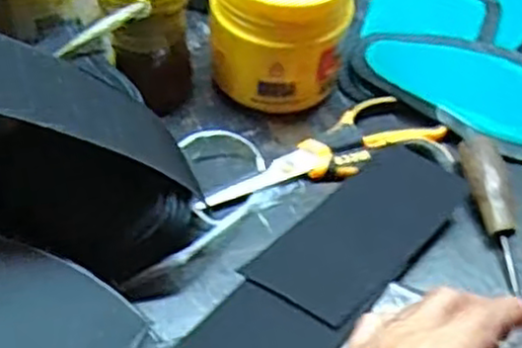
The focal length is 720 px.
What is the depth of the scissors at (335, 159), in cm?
48.3
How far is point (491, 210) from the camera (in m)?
0.442
